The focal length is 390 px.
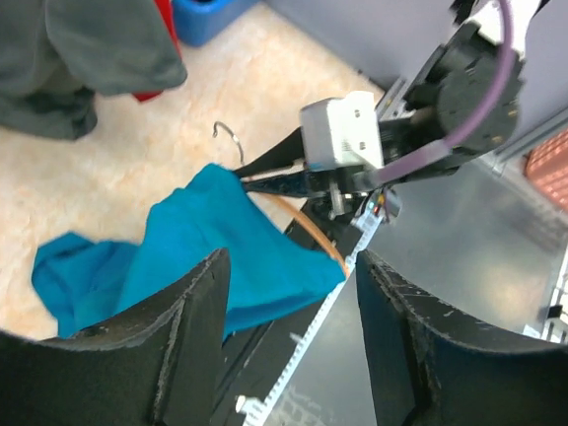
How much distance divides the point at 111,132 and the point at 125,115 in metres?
0.040

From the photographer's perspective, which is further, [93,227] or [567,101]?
[567,101]

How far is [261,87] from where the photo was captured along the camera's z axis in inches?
29.88

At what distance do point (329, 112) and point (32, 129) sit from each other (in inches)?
22.37

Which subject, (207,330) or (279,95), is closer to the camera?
(207,330)

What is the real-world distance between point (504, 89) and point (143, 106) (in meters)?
0.593

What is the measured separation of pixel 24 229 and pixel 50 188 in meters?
0.070

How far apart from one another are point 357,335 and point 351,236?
170mm

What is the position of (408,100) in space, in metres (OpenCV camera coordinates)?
(0.112, -0.101, 0.341)

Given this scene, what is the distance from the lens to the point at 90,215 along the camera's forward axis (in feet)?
1.934

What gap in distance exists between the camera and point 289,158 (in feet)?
1.004

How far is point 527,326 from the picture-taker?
2.347ft

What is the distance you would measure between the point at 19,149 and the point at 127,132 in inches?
6.30

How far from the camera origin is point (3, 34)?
1.772 ft

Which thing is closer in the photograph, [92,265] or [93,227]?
[92,265]

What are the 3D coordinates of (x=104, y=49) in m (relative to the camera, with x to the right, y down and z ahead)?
(-0.178, -0.161, 0.379)

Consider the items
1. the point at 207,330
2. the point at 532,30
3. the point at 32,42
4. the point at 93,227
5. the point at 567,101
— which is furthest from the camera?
the point at 567,101

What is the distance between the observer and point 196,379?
3.99 inches

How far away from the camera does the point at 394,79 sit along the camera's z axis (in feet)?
2.856

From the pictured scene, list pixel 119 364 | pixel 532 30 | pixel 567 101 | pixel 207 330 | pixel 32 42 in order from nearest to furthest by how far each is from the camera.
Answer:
pixel 119 364 < pixel 207 330 < pixel 32 42 < pixel 532 30 < pixel 567 101

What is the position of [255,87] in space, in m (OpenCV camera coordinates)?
(-0.055, -0.247, 0.755)

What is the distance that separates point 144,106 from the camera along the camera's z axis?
67.8 cm

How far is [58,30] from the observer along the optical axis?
0.367 m
